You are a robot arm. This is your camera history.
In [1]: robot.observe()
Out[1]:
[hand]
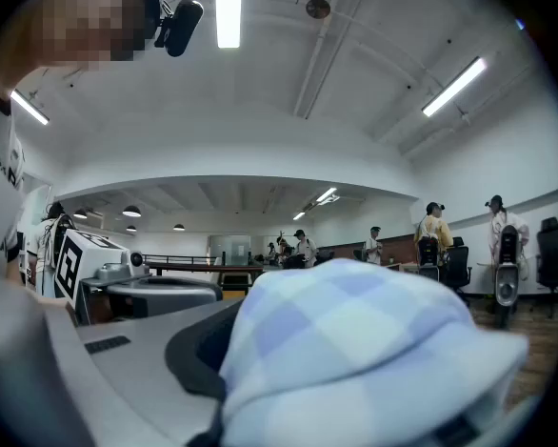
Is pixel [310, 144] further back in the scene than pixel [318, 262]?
nope
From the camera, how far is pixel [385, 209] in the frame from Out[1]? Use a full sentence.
The estimated depth of pixel [385, 209] in the frame from Out[1] from the camera is 3.55 m.
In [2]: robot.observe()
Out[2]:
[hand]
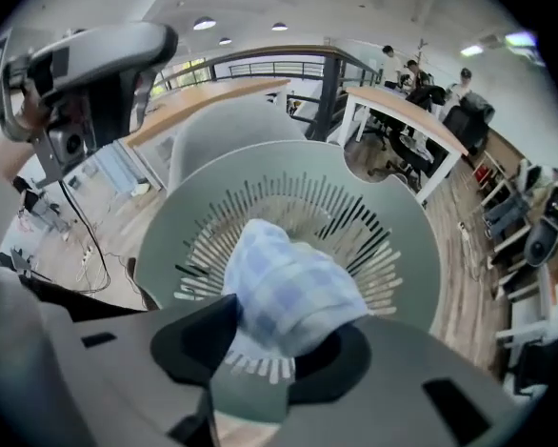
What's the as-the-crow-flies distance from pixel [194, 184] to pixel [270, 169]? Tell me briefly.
As the crow flies, pixel [194, 184] to pixel [270, 169] is 0.13 m.
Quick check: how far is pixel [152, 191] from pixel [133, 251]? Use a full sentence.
The direct distance between pixel [152, 191] and pixel [133, 251] works out to 0.68 m.
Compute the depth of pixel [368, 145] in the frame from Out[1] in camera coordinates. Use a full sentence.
The estimated depth of pixel [368, 145] in the frame from Out[1] from the camera is 2.30 m.
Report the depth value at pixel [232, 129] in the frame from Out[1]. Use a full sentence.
The camera is separated from pixel [232, 129] in the frame from Out[1] by 1.79 m.
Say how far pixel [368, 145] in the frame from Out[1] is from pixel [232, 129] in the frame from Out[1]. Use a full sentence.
The actual distance between pixel [368, 145] in the frame from Out[1] and pixel [232, 129] in the frame from Out[1] is close to 2.36 m.
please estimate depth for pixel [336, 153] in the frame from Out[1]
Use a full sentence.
The image puts pixel [336, 153] in the frame from Out[1] at a depth of 2.07 m.
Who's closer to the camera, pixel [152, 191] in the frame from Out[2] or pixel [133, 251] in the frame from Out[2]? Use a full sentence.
Between pixel [152, 191] in the frame from Out[2] and pixel [133, 251] in the frame from Out[2], the lens is nearest to pixel [133, 251] in the frame from Out[2].
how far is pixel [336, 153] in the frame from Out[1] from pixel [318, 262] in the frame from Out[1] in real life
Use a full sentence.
The real-world distance between pixel [318, 262] in the frame from Out[1] and pixel [336, 153] in the frame from Out[1] is approximately 1.78 m.
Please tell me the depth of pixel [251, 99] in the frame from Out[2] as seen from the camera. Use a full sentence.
Seen from the camera, pixel [251, 99] in the frame from Out[2] lies at a depth of 0.25 m.
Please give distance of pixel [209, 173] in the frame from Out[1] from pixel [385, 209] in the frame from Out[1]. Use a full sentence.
The real-world distance between pixel [209, 173] in the frame from Out[1] and pixel [385, 209] in the frame from Out[1] is approximately 4.27 m.
